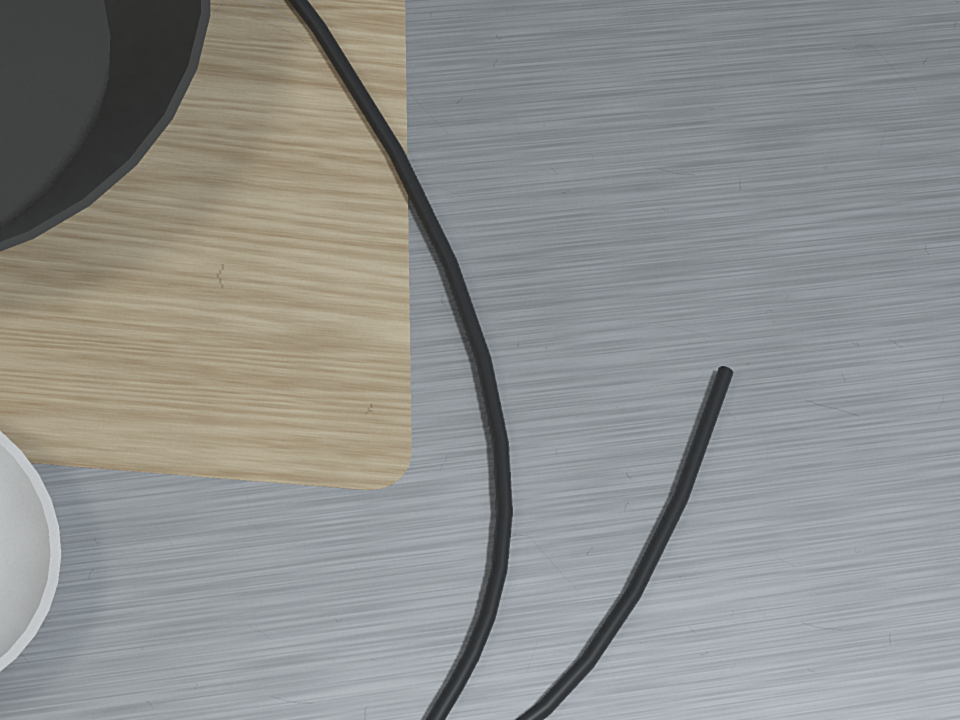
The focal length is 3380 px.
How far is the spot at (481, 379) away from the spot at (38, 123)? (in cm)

~16.1 cm.

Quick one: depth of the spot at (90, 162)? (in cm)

~104.2 cm.

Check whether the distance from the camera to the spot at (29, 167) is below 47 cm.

No.

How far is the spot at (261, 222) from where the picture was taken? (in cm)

~106.5 cm.

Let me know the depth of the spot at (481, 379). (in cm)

~104.7 cm.

